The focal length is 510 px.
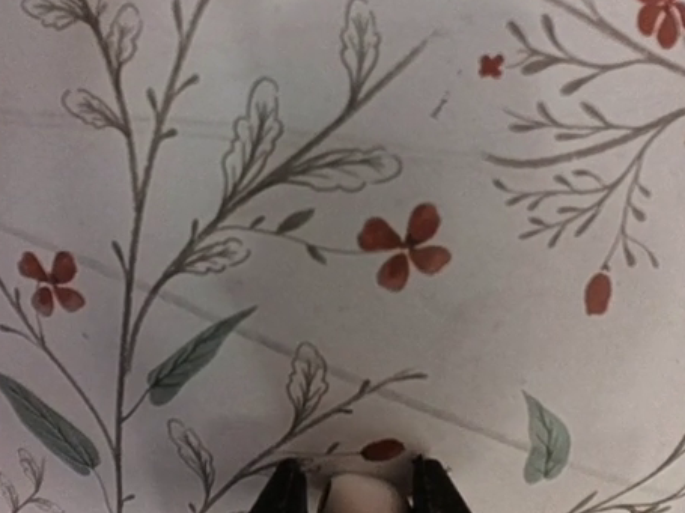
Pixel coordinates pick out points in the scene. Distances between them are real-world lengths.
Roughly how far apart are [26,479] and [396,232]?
107mm

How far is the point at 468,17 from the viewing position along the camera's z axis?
0.217ft

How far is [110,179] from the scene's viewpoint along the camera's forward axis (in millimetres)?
75

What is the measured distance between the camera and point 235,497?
0.101m

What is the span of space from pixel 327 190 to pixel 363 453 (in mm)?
52

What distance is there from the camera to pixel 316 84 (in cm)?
7.0

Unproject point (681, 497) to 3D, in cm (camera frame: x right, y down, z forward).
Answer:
(8.8, 6.5, 10.5)

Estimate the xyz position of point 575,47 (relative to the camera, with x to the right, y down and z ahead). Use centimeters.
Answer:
(3.5, -3.1, 6.7)

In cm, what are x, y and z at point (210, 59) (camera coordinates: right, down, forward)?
(-1.9, -2.8, 6.9)

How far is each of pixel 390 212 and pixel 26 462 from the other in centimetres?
10.3

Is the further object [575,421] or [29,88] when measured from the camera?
[575,421]

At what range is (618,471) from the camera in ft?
0.326

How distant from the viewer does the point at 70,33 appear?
67 millimetres

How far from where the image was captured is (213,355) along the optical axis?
0.087 m

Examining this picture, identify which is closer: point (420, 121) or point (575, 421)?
point (420, 121)

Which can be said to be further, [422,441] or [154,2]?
[422,441]

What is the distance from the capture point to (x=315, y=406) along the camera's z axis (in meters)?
0.091

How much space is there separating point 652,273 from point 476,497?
0.059m

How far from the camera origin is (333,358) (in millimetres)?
87

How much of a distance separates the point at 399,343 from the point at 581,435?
0.047m

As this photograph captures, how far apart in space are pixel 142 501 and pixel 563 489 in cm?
9.5
